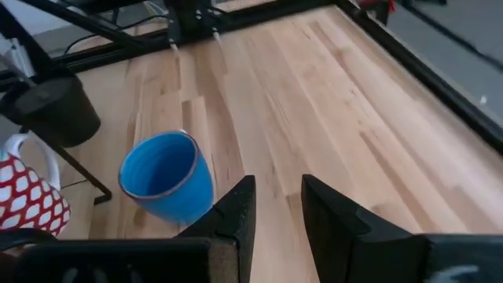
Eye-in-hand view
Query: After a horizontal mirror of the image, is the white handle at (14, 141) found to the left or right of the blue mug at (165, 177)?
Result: right
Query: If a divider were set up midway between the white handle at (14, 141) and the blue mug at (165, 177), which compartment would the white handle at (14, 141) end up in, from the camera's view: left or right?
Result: left
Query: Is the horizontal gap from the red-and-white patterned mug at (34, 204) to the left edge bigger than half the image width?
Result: no
